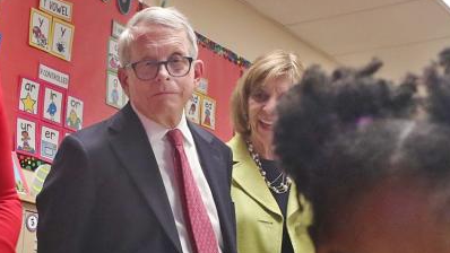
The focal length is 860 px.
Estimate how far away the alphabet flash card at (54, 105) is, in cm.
371.5
